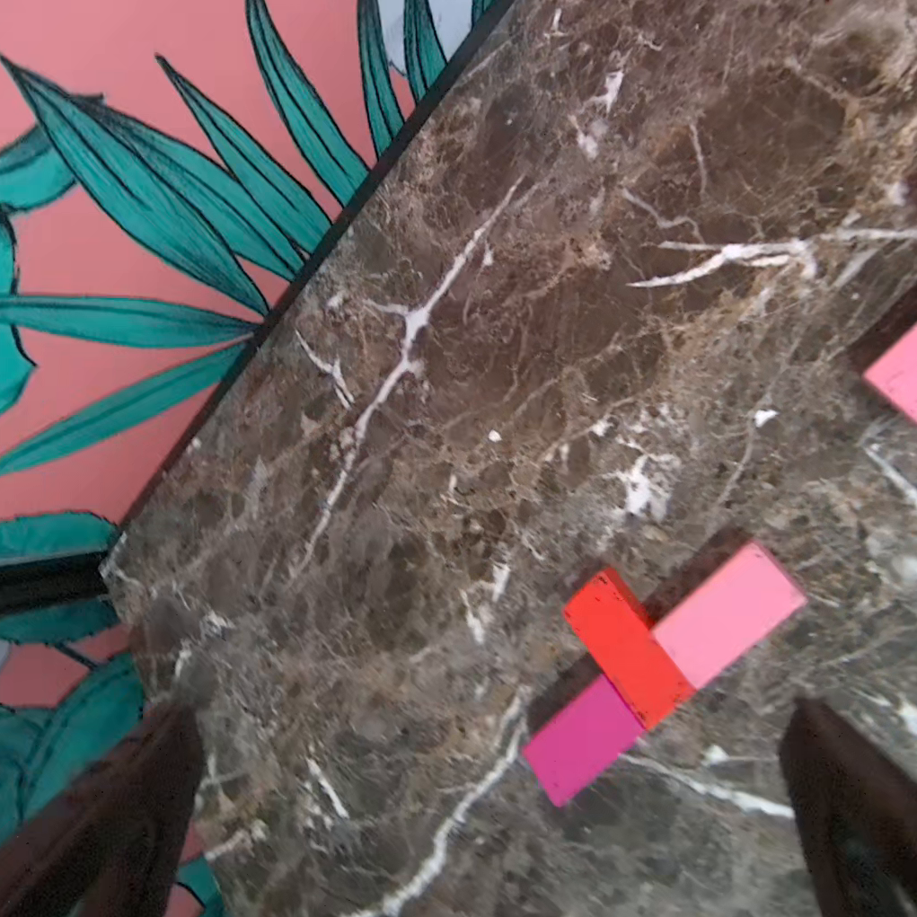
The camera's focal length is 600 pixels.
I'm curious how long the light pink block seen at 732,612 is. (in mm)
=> About 61 mm, I think.
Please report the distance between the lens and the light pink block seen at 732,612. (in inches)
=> Close to 10.1 in.
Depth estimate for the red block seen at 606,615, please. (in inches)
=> 11.2 in or so.
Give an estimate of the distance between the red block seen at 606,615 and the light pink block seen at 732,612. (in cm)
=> Just about 5.7 cm.
